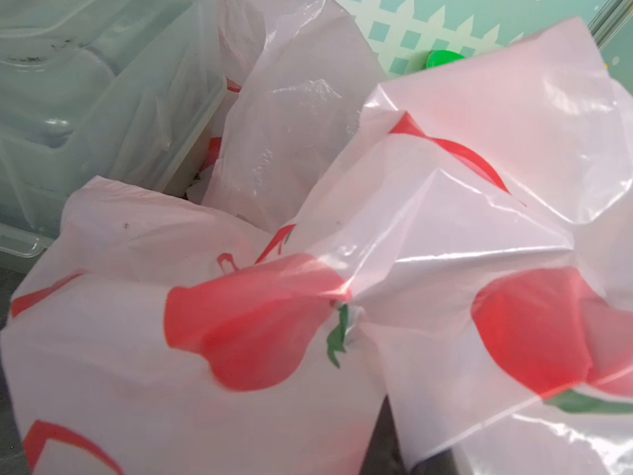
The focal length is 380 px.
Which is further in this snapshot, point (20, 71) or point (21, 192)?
point (21, 192)

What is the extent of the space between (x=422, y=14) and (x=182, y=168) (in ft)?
1.492

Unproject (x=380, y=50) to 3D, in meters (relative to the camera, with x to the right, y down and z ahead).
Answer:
(0.112, -0.302, 0.637)

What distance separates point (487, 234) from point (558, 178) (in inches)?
1.50

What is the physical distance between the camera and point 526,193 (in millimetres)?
121

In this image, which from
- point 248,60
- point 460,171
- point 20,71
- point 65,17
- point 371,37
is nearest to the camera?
point 460,171

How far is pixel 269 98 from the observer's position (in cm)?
32.4

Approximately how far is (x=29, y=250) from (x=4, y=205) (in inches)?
1.24

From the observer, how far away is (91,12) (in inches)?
10.55

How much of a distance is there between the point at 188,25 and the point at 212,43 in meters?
0.042

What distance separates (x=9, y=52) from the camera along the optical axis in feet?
0.775

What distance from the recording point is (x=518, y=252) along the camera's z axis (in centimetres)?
10.8

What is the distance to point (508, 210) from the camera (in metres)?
0.108

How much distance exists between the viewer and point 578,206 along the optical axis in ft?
0.384

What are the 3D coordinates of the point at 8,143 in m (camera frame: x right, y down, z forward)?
(-0.156, -0.047, 0.242)

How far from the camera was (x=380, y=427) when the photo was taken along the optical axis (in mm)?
82

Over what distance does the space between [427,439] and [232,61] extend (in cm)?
40.4

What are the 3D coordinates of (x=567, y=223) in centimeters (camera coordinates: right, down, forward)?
(8.8, -0.5, 11.8)

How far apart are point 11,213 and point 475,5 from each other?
2.106 feet

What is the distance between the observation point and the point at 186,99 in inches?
14.03

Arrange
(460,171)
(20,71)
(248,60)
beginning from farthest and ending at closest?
(248,60) > (20,71) > (460,171)

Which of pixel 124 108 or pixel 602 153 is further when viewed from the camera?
pixel 124 108

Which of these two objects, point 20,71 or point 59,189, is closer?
point 20,71
